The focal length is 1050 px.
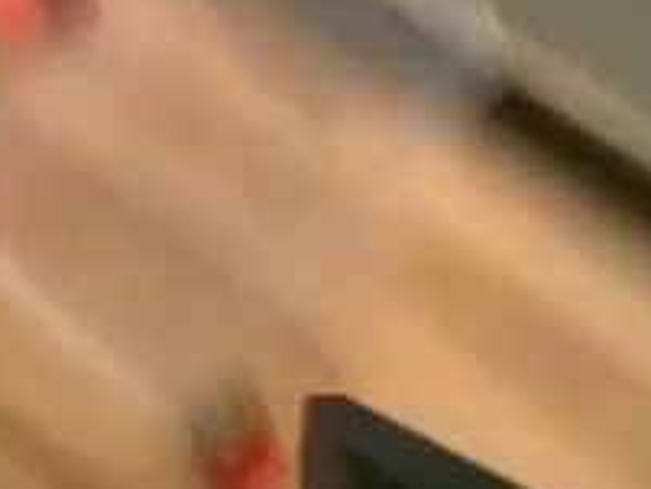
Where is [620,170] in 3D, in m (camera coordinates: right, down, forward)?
(0.116, -0.030, 0.474)

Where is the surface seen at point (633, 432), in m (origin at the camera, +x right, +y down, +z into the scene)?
(0.111, 0.071, 0.435)

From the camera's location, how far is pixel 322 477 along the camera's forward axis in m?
0.10

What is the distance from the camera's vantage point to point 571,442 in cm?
42.8

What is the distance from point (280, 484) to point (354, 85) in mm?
175

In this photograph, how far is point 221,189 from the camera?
1.445ft

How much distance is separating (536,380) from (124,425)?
159mm

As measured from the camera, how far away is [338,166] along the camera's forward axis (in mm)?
454

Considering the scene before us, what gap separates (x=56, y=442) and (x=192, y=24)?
196 millimetres

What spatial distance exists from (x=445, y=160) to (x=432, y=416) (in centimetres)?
11.1

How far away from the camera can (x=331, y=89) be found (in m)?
0.47

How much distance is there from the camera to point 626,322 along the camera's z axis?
454mm

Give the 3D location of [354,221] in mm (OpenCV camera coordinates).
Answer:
(10, -9, 449)

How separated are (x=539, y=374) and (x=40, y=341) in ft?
0.63

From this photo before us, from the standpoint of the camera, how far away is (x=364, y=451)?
3.71 inches

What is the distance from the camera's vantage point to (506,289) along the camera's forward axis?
44.9 cm

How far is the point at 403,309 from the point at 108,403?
123 mm

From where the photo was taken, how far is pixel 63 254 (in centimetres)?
41.6
